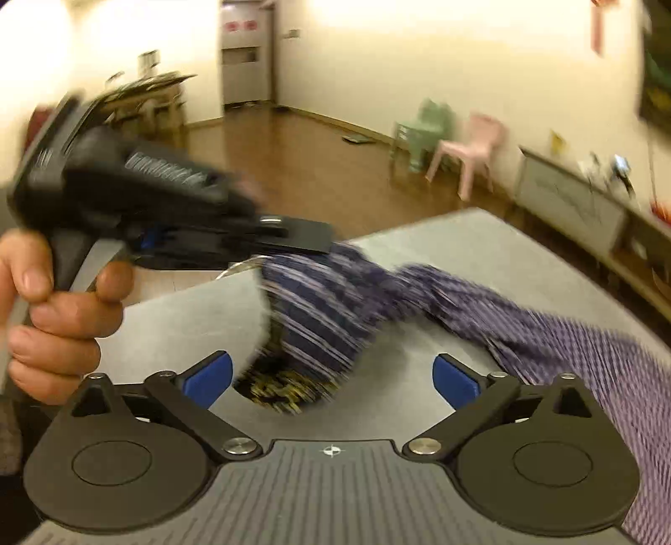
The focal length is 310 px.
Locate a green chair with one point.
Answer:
[423, 131]

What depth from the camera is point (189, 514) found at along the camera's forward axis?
0.040m

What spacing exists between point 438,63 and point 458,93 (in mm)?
334

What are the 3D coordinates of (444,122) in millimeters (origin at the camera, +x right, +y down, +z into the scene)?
(805, -1256, 2067)

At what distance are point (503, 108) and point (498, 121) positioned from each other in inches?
4.32

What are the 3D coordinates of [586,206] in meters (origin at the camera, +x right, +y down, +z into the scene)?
(1.194, -0.382, 1.129)

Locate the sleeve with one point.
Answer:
[318,311]

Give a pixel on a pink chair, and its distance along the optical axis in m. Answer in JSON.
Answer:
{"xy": [474, 155], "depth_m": 1.743}

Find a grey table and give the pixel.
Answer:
[420,410]

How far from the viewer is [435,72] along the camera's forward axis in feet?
6.522

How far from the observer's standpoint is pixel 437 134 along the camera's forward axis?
6.802ft

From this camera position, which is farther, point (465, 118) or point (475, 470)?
point (465, 118)

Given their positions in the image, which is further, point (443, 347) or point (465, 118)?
point (465, 118)

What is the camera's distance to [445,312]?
33.5cm

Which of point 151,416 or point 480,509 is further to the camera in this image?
point 151,416

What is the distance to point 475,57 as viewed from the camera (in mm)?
1631

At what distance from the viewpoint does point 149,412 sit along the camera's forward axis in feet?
0.231

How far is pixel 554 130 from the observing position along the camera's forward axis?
4.586 ft

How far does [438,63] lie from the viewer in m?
1.929

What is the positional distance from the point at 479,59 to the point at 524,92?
43.6cm

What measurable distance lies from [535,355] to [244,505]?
0.340 meters
